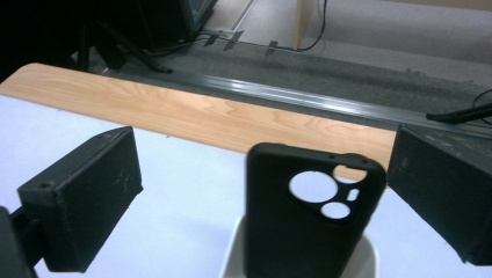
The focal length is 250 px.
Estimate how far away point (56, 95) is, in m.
0.452
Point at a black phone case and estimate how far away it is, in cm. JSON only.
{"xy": [302, 221], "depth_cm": 16.9}
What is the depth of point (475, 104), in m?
1.178
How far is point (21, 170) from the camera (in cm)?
34.1
